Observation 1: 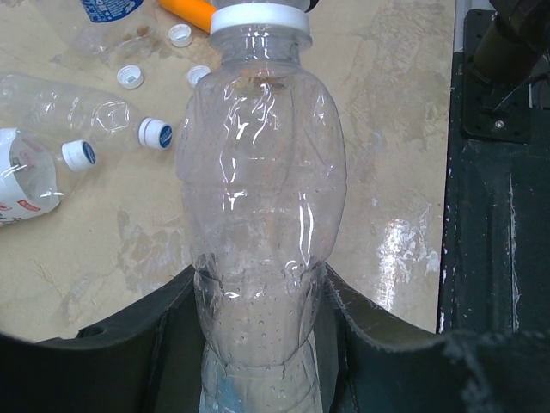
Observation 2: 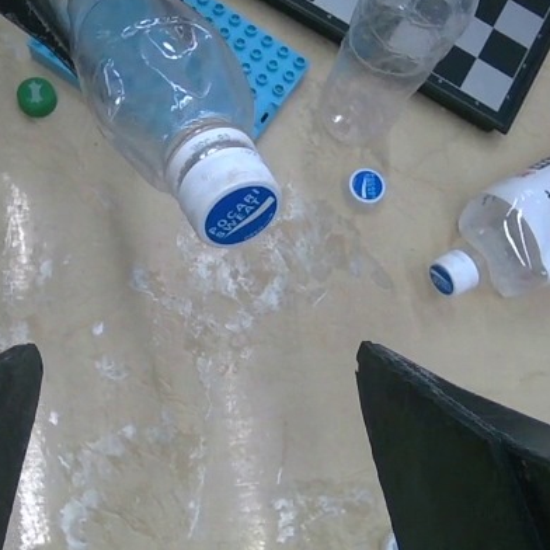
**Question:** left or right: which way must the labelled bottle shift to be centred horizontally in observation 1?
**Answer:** right

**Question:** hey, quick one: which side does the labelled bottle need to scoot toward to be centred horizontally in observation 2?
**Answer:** left

